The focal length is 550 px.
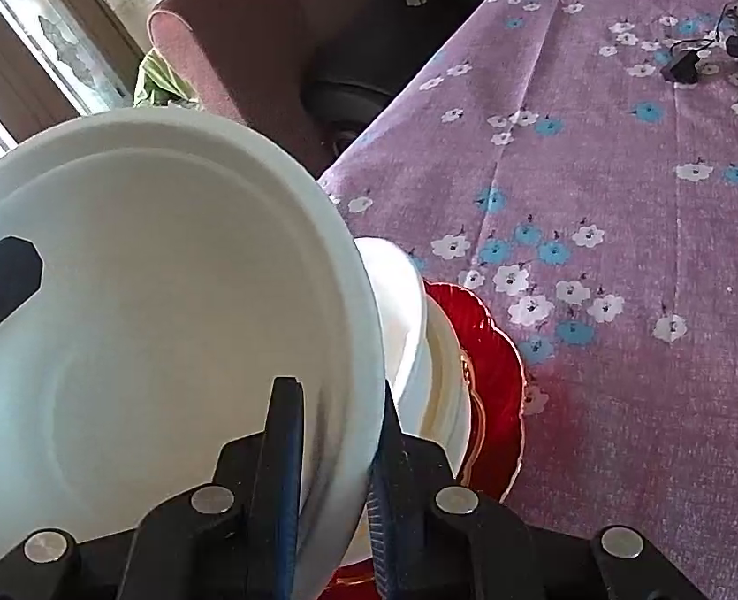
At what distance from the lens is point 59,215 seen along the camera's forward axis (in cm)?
15.3

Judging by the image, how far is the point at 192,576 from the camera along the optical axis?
0.211ft

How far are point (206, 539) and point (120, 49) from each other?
3548 mm

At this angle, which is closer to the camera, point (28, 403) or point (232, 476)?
point (232, 476)

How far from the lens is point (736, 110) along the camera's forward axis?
1.058ft

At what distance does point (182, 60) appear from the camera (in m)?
1.267

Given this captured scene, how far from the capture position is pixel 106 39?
9.115 ft

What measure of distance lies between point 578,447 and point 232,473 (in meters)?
0.203

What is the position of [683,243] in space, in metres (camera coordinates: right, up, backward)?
(0.189, 0.029, -0.285)

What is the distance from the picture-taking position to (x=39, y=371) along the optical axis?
157 millimetres

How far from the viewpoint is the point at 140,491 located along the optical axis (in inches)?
6.24

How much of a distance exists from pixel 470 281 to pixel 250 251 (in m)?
0.220

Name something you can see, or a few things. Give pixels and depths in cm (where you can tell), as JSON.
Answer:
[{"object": "stacked bowls", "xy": [418, 341]}, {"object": "red plate", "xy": [495, 374], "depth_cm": 24.5}]

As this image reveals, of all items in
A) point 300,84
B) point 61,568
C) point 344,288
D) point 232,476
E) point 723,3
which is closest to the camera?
point 61,568

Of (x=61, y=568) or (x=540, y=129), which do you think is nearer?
(x=61, y=568)

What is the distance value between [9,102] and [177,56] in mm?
1965

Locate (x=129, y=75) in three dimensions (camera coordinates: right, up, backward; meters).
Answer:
(-1.495, 1.395, -2.964)

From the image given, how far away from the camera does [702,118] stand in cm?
33.7
